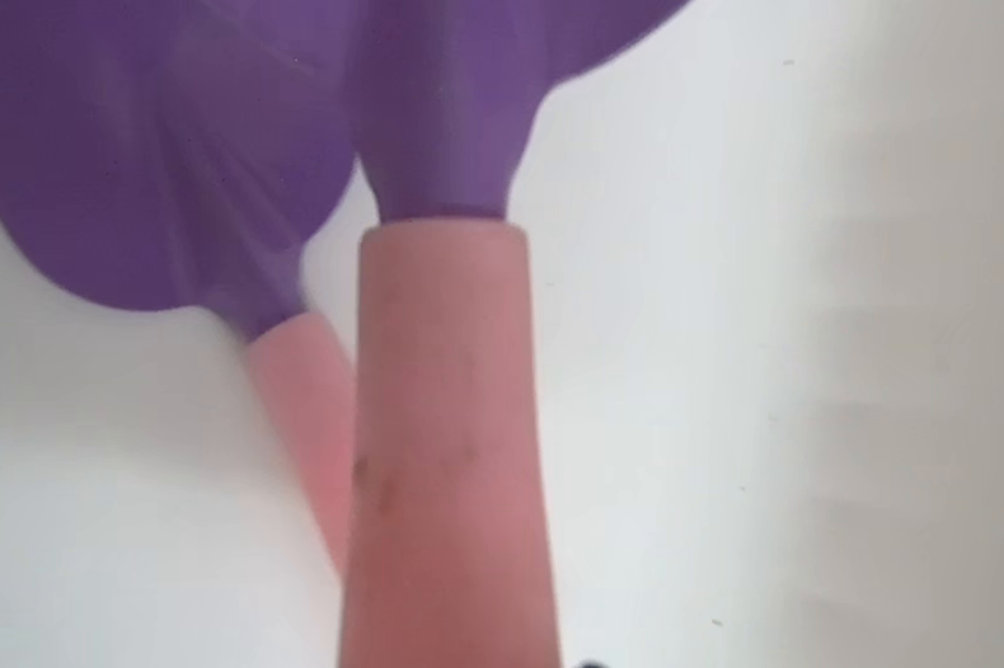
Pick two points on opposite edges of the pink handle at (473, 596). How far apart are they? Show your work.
Actual size ≈ 1.9 cm
Endpoints: (343, 596), (553, 596)
Size in pixels = 553 - 343 = 210 px
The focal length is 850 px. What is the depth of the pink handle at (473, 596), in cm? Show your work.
Depth = focal length * actual size / size in pixels = 850 * 1.9 / 210 = 7.7 cm
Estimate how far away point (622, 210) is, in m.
0.197
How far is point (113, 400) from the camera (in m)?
0.159
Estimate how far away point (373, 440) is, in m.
0.082
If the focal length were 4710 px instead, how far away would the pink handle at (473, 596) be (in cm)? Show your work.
Depth = focal length * actual size / size in pixels = 4710 * 1.9 / 210 = 42.6 cm
